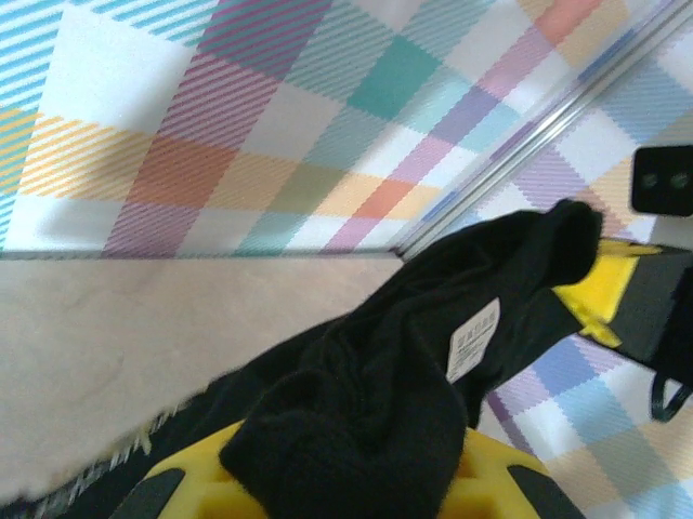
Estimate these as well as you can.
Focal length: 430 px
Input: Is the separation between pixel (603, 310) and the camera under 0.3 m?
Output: Yes.
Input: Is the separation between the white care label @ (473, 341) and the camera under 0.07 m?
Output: No.
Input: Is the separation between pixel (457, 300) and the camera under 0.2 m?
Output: Yes.
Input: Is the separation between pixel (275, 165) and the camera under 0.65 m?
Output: Yes.
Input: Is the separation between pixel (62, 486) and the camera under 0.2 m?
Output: No.
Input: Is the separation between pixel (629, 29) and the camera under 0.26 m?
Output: No.
